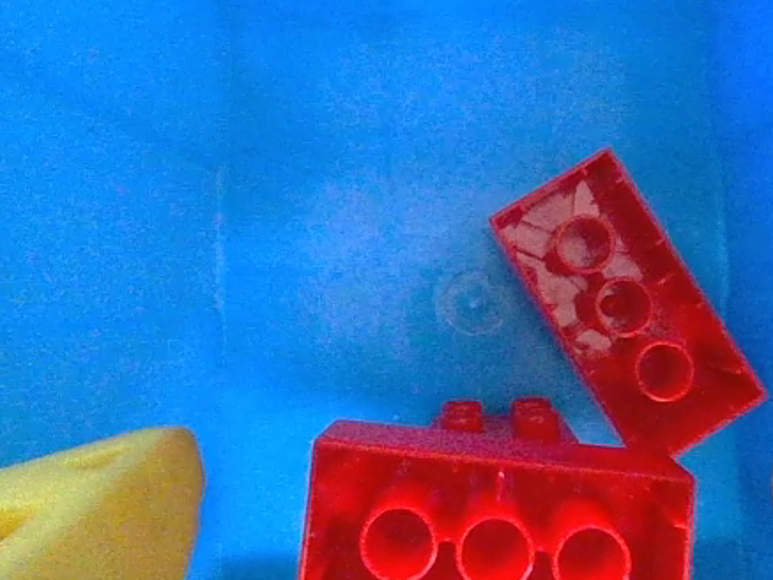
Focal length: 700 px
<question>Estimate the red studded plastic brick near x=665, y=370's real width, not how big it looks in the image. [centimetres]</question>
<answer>3.1 cm</answer>
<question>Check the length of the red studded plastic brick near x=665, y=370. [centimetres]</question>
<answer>6.3 cm</answer>
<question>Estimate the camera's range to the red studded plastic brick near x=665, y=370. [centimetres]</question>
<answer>14.9 cm</answer>
